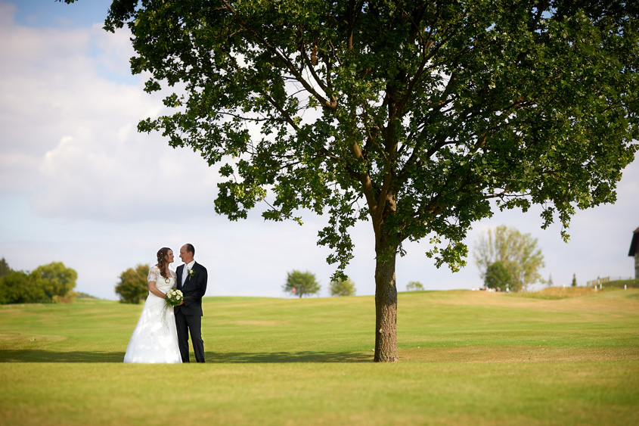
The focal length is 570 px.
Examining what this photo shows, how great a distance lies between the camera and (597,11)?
1958 cm

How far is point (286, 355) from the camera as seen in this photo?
22781mm

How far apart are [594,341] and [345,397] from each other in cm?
1859

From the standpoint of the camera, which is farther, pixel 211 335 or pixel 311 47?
pixel 211 335

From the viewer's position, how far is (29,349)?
2522 centimetres

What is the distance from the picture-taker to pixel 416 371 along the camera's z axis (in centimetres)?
1122

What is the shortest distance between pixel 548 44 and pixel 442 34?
352cm

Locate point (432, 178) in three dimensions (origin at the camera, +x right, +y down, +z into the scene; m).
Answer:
(3.39, -1.04, 17.11)

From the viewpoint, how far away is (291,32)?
17.4 metres

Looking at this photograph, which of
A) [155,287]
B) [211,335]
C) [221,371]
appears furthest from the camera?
[211,335]

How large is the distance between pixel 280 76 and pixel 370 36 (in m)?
3.31

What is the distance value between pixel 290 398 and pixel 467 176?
10320 mm

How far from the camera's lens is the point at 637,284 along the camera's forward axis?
77.0 meters

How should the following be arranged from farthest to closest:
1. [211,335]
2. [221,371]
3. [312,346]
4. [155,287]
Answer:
[211,335], [312,346], [155,287], [221,371]

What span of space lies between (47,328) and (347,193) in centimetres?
3306

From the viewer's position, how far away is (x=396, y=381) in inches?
392

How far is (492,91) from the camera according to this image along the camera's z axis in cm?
1777

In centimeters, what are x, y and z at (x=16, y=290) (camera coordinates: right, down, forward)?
(-4104, 1044, 7738)

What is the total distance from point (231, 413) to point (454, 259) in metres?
11.7

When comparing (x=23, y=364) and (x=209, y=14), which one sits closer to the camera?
(x=23, y=364)

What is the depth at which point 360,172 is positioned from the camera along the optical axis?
59.8 feet

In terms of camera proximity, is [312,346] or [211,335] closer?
[312,346]

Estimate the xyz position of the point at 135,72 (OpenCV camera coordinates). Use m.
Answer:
(-6.48, -4.96, 20.16)
